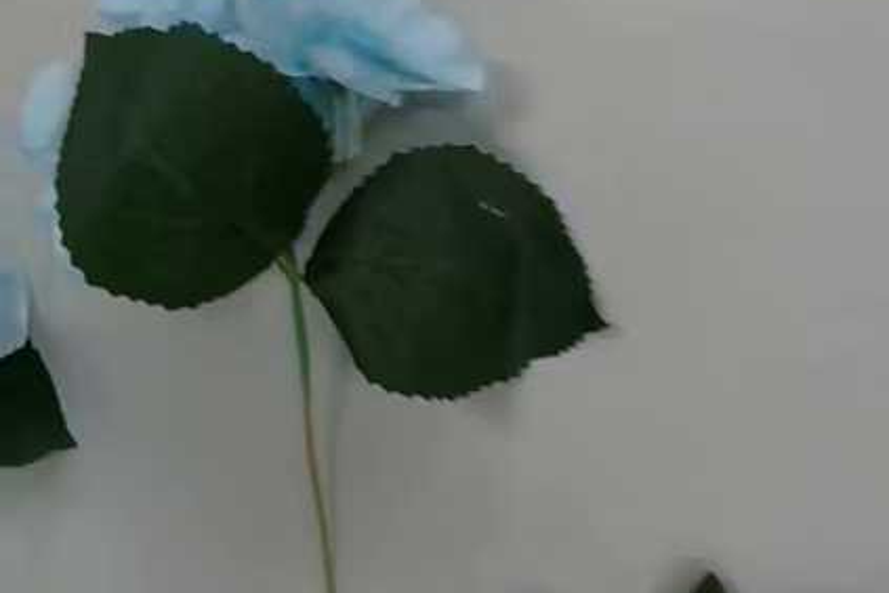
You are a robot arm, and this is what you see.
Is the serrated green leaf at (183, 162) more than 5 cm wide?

yes

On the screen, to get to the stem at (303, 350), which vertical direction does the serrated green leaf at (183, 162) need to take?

down

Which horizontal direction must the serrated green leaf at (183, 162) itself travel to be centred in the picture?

right

